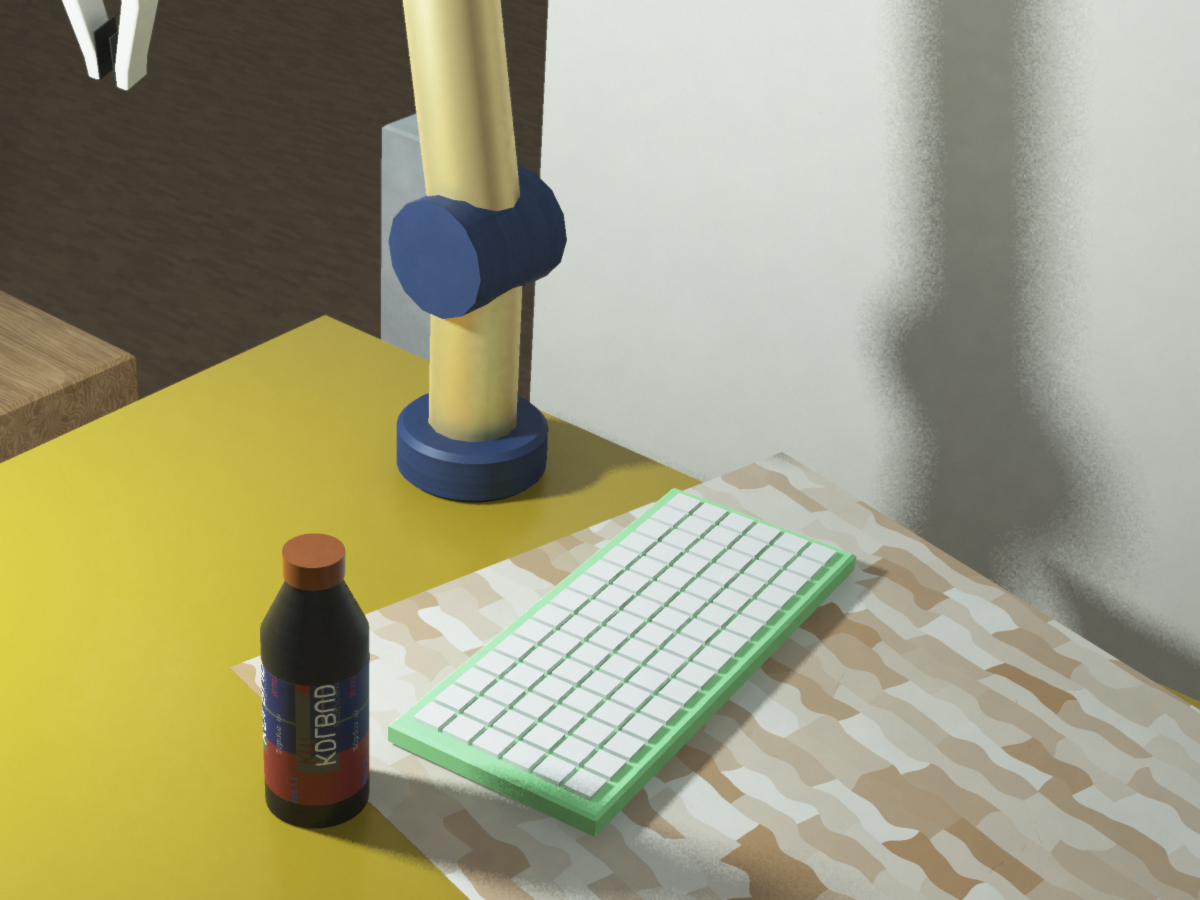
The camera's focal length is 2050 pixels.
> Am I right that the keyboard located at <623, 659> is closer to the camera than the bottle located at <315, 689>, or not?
No.
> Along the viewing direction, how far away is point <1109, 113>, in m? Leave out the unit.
1.35
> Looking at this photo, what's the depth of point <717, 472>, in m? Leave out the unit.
1.69
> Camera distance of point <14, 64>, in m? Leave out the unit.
4.51
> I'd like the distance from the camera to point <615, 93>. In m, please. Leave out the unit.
1.61
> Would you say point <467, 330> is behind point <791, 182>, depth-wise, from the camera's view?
No.
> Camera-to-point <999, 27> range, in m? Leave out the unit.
1.38
